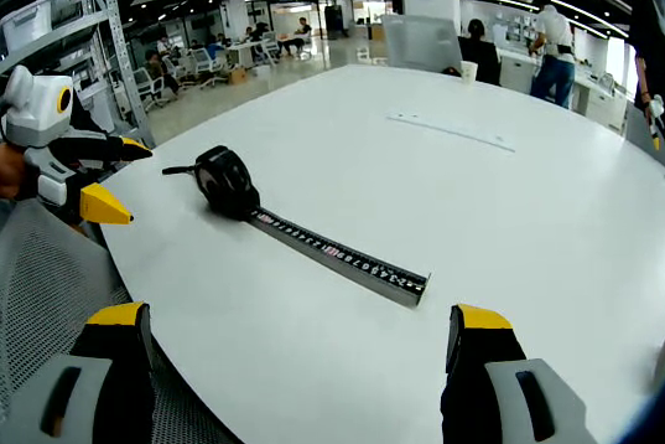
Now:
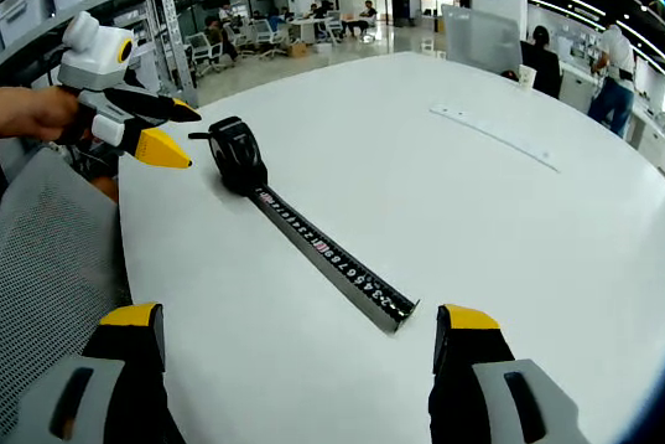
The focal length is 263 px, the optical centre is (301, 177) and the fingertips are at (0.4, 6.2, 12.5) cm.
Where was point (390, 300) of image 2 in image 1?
[406, 280]
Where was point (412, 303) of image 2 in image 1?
[425, 277]
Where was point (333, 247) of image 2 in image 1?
[342, 249]
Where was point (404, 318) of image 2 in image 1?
[422, 291]
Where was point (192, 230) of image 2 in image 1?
[198, 260]
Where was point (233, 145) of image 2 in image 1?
[227, 173]
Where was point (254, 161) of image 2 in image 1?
[247, 186]
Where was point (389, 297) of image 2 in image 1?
[404, 277]
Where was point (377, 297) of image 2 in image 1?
[393, 280]
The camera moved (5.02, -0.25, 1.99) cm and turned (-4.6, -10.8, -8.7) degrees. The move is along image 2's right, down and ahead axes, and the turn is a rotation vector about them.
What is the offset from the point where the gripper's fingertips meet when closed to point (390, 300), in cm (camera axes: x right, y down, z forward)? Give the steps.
Match in image 1: (406, 280)
Lens distortion: large, but it has little effect on this depth
Without the rotation = (406, 280) rotated by (4.6, 10.8, 8.7) degrees = (447, 284)
Disparity in x = 447 - 390 = 57 px
Pixels from centre = 447 - 301 = 146 px
Depth = (focal length * move right - pixels from centre * move ahead) / disparity = (263 * 5.02 - 146 * 1.99) / 57 = (1320.26 - 290.54) / 57 = 1029.72 / 57 = 18.1 cm
Right of the camera ~ 7.0 cm
Down from the camera ~ 9.6 cm
Offset = (right, down, depth) - fingertips = (7.0, 9.6, 18.1) - (0.4, 6.2, 12.5) = (6.6, 3.4, 5.6) cm
Would closing now pinch that exact spot? no
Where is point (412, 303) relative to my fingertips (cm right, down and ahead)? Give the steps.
Match in image 1: (425, 277)
Lens distortion: large, but it has little effect on this depth
Without the rotation = (425, 277) rotated by (4.6, 10.8, 8.7) degrees = (470, 286)
Disparity in x = 470 - 412 = 58 px
Pixels from centre = 470 - 301 = 169 px
Depth = (focal length * move right - pixels from centre * move ahead) / disparity = (263 * 5.02 - 169 * 1.99) / 58 = (1320.26 - 336.31) / 58 = 983.95 / 58 = 17.0 cm
Right of the camera ~ 8.4 cm
Down from the camera ~ 9.5 cm
Offset = (right, down, depth) - fingertips = (8.4, 9.5, 17.0) - (0.4, 6.2, 12.5) = (8.0, 3.3, 4.5) cm
Would closing now pinch that exact spot? no
